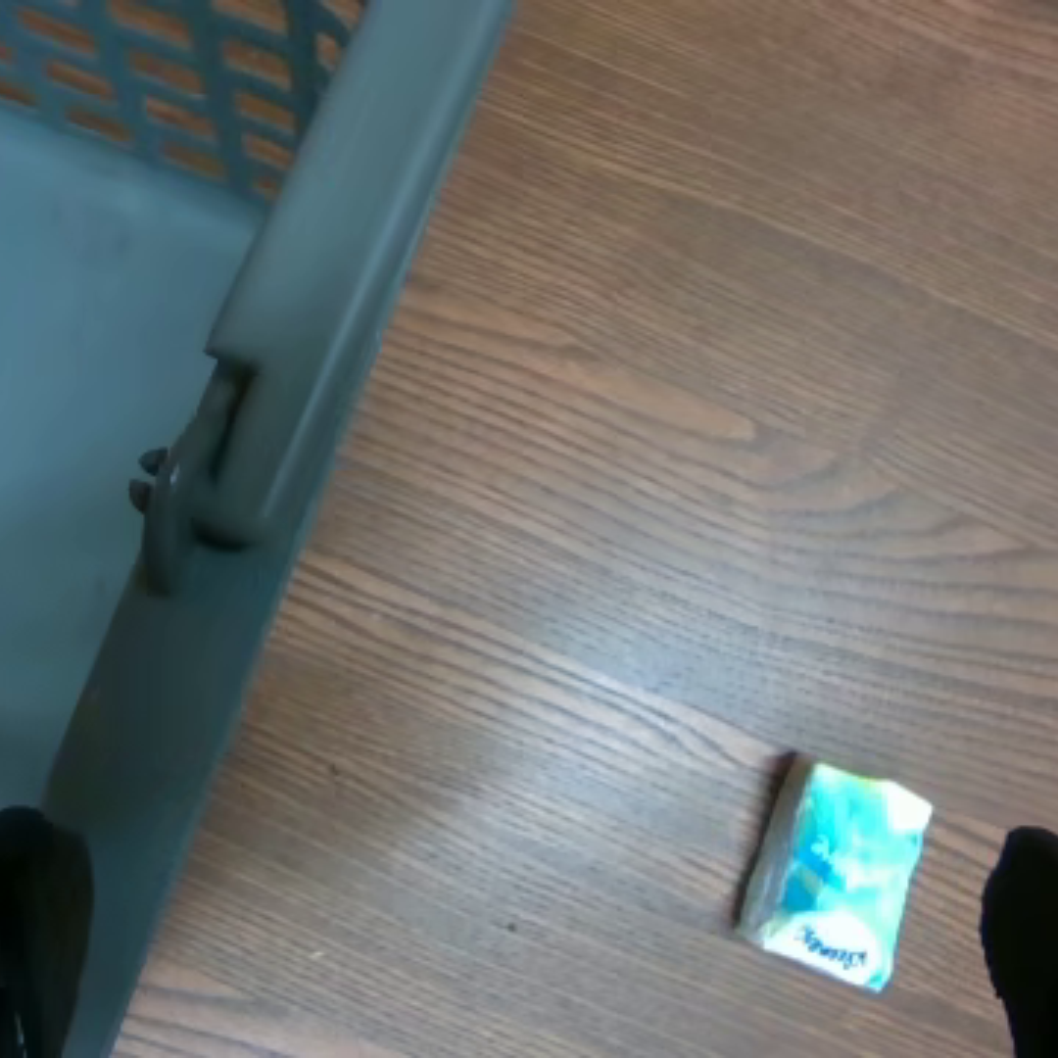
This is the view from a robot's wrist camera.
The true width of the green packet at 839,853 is 5.4 cm.
